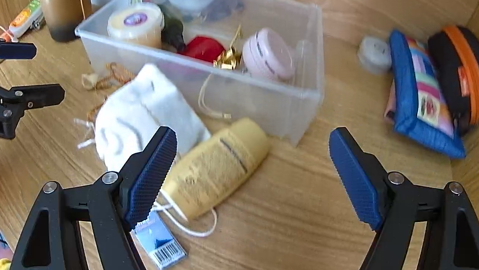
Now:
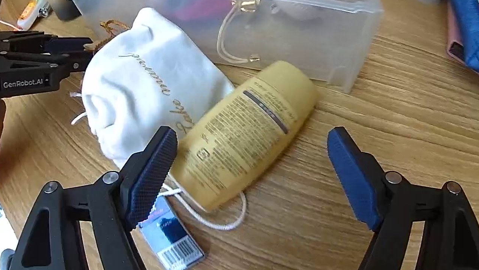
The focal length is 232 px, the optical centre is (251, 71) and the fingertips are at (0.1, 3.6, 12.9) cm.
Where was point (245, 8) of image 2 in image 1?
[223, 70]
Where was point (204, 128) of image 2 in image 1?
[191, 162]
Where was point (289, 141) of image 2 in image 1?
[247, 178]
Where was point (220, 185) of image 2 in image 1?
[200, 203]
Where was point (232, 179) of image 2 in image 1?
[208, 200]
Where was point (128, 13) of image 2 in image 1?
[130, 59]
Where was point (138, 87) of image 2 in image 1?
[144, 128]
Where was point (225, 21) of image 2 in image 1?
[207, 81]
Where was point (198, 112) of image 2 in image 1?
[186, 150]
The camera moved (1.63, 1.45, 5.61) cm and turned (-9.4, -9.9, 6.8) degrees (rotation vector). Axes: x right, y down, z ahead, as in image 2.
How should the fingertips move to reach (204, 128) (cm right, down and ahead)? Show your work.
Same point in image 1: (191, 162)
Lens distortion: too large to triangulate
Depth by eye ~ 12.1 cm
Right of the camera = (x - centre x) * depth / focal length = (204 - 251) * 12.1 / 232 = -2.5 cm
Down from the camera = (y - centre y) * depth / focal length = (128 - 71) * 12.1 / 232 = 3.0 cm
From the fingertips = (right, down, depth) - fingertips = (-2.5, 3.0, 12.1) - (0.1, 3.6, 12.9) = (-2.6, -0.6, -0.8) cm
If I closed now, would that point be between the fingertips? maybe
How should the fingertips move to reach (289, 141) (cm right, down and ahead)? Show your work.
Same point in image 1: (247, 178)
Lens distortion: small
Corrected for the turn = (247, 178) rotated by (9.4, 9.9, -6.8) degrees = (296, 133)
Disparity in y = 133 - 141 = -8 px, too small to triangulate
Depth by eye ~ 13.6 cm
Right of the camera ~ 2.3 cm
Down from the camera ~ 4.3 cm
From the fingertips = (right, down, depth) - fingertips = (2.3, 4.3, 13.6) - (0.1, 3.6, 12.9) = (2.2, 0.7, 0.7) cm
If I closed now, would that point be between the fingertips? maybe
